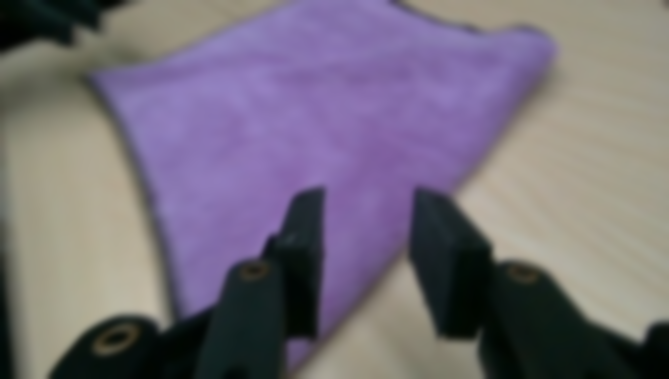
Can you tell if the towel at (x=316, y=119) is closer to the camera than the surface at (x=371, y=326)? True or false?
False
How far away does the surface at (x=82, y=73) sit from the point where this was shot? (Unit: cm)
The camera is 35.3cm from the surface at (x=82, y=73).
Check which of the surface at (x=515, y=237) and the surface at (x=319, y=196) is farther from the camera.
The surface at (x=515, y=237) is deeper.
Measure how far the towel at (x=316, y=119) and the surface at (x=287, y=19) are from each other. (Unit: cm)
Somewhere around 16.8cm.
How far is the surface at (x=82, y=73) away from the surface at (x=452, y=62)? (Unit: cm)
Around 36.3cm, point to point.
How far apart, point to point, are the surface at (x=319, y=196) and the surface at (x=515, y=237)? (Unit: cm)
My estimate is 12.1cm.
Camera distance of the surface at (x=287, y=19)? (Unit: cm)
It's roughly 35.4cm from the lens.
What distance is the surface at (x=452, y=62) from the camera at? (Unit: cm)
Maybe 26.7cm.
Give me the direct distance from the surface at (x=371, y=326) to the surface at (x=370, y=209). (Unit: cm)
Around 6.3cm.
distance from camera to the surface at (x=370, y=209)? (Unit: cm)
Maybe 19.2cm.
